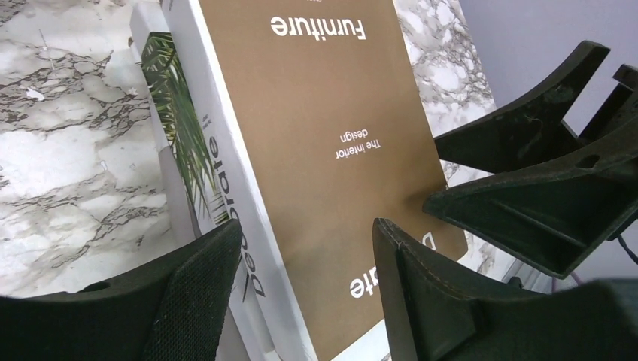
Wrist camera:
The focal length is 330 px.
### Please report the distance between the lens and pixel (27, 190). Measure in mm. No need to be exact. Answer in a sentence.
It's about 195mm away.

### So how far away from us is pixel (219, 54) in this picture? Measure in mm. No need to be exact. Answer in a sentence.
It's about 156mm away.

### How far apart are pixel (423, 220) and pixel (334, 183) in real space, point to point? Measure in mm. No need to be exact. Tell me briefly.
Around 80mm, point to point.

### What's the depth of pixel (70, 64) in this frame? Measure in mm. No need to be exact. Answer in a sentence.
It's about 219mm away.

